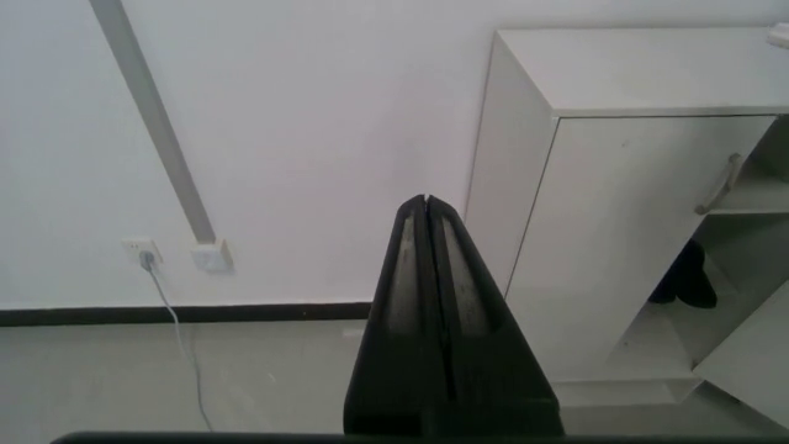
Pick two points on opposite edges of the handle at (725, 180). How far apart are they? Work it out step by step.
Real size ≈ 9.0 cm
Edge pixels: (703, 214), (741, 156)
Size in pixels = √((741 − 703)² + (214 − 156)²) = 69 px
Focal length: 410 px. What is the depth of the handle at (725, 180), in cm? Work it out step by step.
Depth = focal length × real size / size in pixels = 410 × 9.0 / 69 = 53.5 cm
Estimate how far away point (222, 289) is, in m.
1.114
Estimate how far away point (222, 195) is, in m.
0.892
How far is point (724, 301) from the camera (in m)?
0.895
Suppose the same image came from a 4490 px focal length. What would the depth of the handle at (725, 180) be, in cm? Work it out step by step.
Depth = focal length × real size / size in pixels = 4490 × 9.0 / 69 = 585.7 cm
